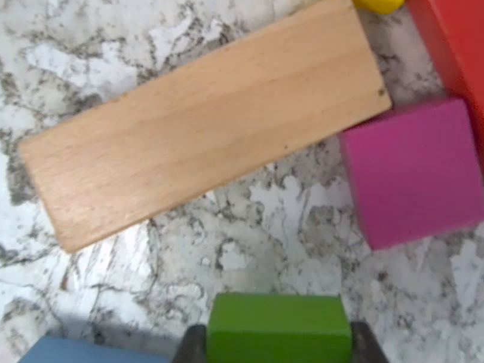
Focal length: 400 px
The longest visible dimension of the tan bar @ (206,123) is 8.9cm.
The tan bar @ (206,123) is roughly 2.9cm across.
